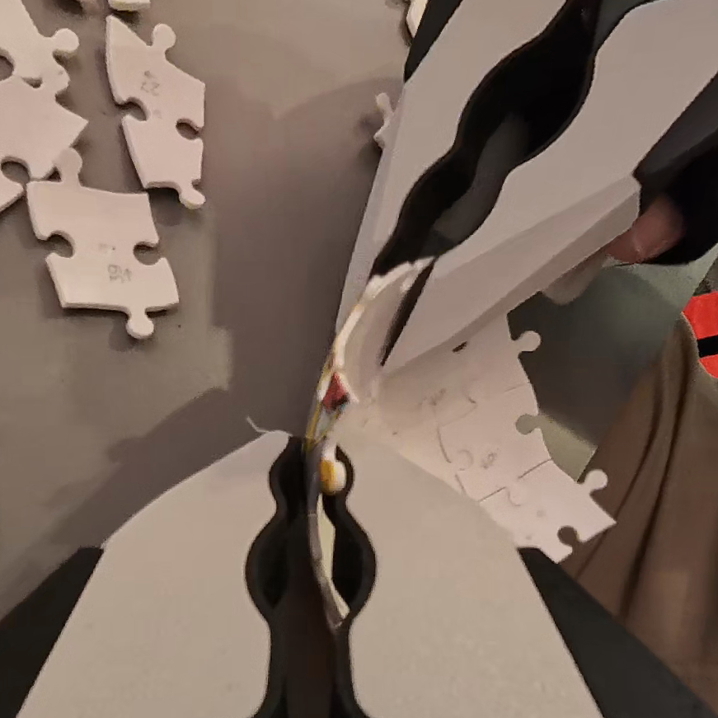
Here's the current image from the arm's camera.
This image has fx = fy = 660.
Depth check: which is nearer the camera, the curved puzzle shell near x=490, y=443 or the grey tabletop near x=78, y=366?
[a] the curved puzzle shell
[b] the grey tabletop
[b]
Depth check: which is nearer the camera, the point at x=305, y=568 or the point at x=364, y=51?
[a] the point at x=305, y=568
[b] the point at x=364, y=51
[a]
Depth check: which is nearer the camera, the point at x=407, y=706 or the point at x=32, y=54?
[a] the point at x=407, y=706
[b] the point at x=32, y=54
[a]
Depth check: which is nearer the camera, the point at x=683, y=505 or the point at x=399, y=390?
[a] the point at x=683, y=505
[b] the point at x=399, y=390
[b]
